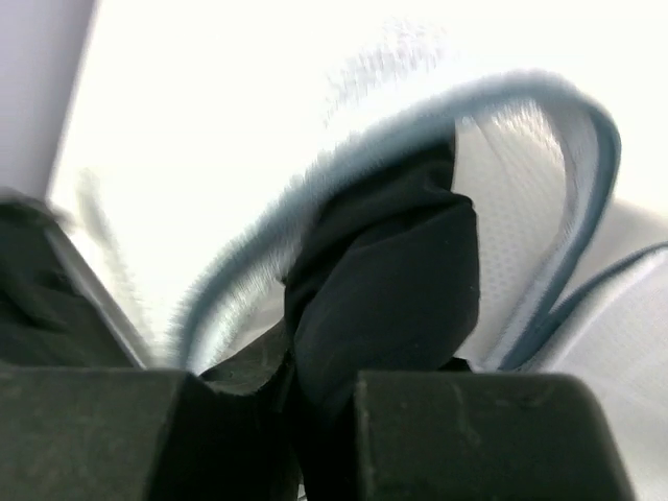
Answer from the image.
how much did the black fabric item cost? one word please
unknown

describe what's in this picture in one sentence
a gripper with two dark jaws is at some bunched black fabric in the opening of a white mesh item with blue-grey edges.

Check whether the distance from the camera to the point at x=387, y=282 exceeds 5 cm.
yes

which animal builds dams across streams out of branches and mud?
the beaver

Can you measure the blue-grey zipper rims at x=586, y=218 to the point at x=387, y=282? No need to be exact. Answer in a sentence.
The blue-grey zipper rims at x=586, y=218 and the point at x=387, y=282 are 13 cm apart.

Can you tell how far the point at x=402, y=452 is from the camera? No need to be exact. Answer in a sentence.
The point at x=402, y=452 has a depth from the camera of 3 cm.

